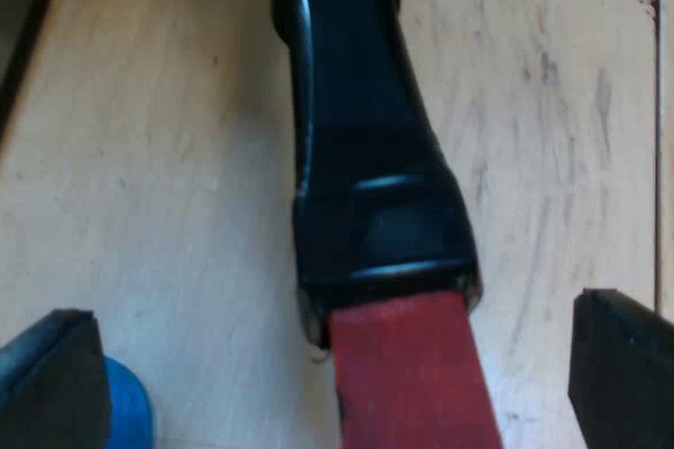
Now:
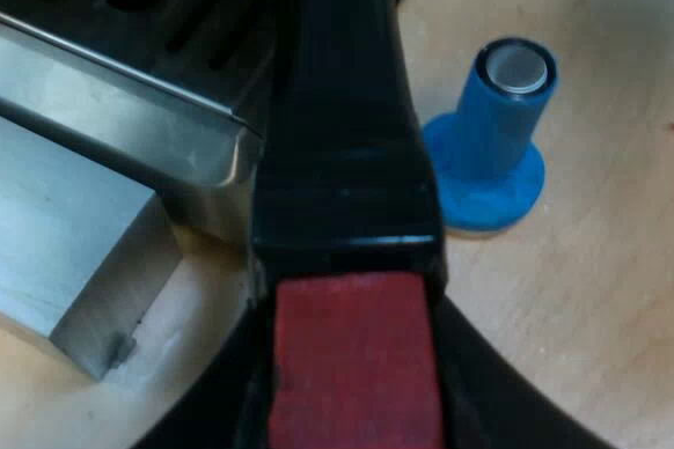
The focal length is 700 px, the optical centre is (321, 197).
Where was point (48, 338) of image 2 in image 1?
out of view
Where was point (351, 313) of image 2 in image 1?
moved
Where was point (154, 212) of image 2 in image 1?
out of view
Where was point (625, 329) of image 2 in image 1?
out of view
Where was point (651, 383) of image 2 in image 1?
out of view
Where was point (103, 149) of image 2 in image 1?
out of view
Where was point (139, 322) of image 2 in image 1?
out of view
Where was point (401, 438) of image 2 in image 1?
on the gripper
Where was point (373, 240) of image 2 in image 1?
moved
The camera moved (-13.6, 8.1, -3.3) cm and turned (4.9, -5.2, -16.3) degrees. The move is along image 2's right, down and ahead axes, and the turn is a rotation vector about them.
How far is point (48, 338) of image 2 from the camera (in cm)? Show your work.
Match in image 1: out of view, so can't triangulate
Depth by eye ≈ 18.5 cm
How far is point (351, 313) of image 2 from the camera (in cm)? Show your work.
Match in image 1: it moved, so can't triangulate
Depth by eye ≈ 8.7 cm
